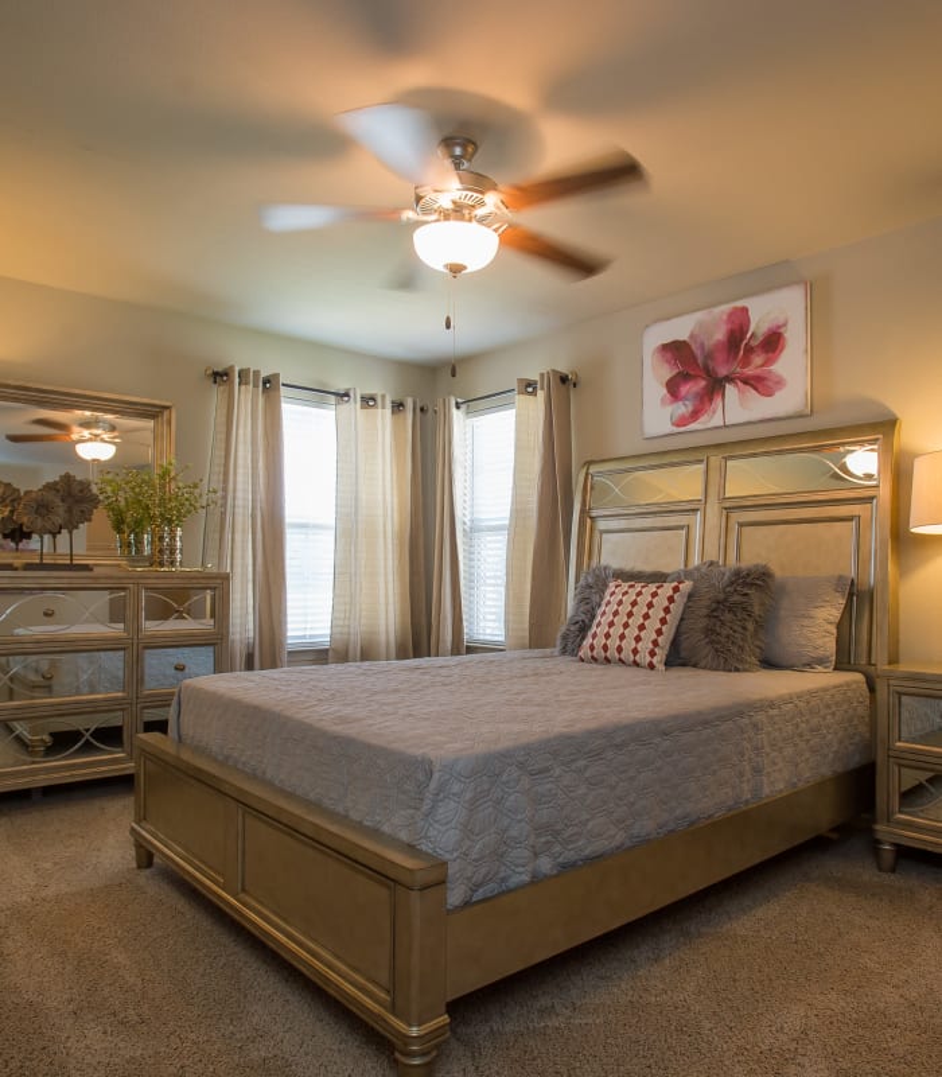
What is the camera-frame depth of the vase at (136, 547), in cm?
426.2
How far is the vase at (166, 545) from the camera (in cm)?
428.1
